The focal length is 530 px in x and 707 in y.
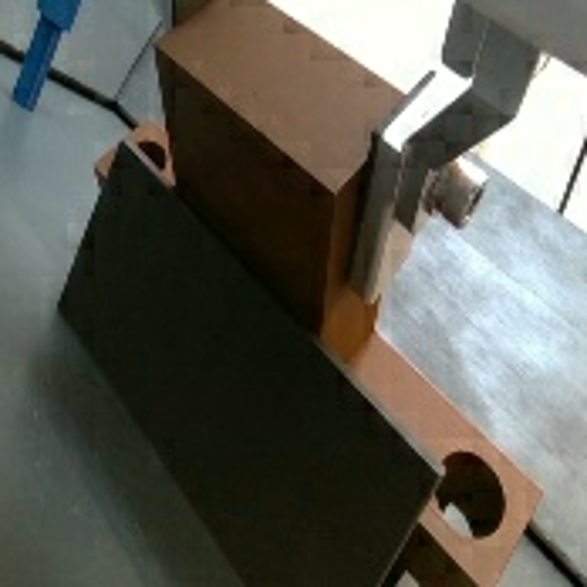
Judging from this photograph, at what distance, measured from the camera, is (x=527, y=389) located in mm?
359

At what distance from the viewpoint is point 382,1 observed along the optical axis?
77.5 cm

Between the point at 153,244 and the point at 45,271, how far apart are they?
2.27 inches

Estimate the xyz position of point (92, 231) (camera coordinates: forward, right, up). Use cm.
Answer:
(16.8, -6.6, 1.5)

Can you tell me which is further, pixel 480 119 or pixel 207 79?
pixel 207 79

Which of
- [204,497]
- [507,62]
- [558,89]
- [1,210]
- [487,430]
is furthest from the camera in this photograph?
[558,89]

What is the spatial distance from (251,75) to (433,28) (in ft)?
2.335

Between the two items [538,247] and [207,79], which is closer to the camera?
[207,79]

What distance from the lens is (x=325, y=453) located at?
0.127 m

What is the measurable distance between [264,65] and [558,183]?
1.518 feet

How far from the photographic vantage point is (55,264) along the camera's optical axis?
19.4 cm

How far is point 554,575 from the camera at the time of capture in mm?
299

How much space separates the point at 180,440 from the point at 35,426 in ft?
0.128

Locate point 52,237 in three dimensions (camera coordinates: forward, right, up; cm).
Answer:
(20.9, -10.0, 1.7)

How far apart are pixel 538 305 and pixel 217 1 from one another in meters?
0.328

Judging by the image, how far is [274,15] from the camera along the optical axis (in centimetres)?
13.4

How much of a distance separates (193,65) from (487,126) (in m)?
0.067

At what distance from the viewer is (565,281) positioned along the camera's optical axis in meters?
0.404

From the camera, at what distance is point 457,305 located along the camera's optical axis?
388 millimetres

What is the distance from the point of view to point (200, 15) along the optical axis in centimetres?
13.1

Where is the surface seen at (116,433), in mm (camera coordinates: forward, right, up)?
(145, -50, -29)

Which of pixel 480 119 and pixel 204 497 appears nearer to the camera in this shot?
pixel 480 119

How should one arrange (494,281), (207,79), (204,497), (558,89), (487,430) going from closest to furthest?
1. (207,79)
2. (204,497)
3. (487,430)
4. (494,281)
5. (558,89)
